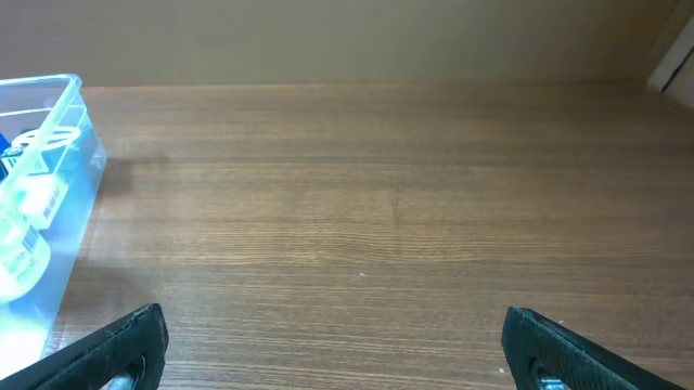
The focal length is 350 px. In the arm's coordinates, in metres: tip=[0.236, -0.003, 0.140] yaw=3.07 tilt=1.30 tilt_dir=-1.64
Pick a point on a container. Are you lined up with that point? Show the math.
Container: pixel (45, 95)
Where the gripper would land if lowered vertically: below the picture
Offset right in the picture ≈ -0.314 m
Offset up in the picture ≈ 0.290 m
Picture right, in the arm's axes = (cos(yaw), sin(yaw)) = (cos(3.07), sin(3.07)) = (-0.997, 0.072)
Picture up, in the arm's axes = (-sin(yaw), cos(yaw)) = (-0.072, -0.997)
Move = offset right × picture right + offset up × picture up = -0.314 × (-0.997, 0.072) + 0.290 × (-0.072, -0.997) = (0.292, -0.312) m
Goal = tip + move = (0.236, -0.003) + (0.292, -0.312) = (0.528, -0.315) m
Length of the move = √(0.292² + (-0.312)²) = 0.427 m
Lined up (within 0.02 m)? 0.427 ≥ 0.02, so no
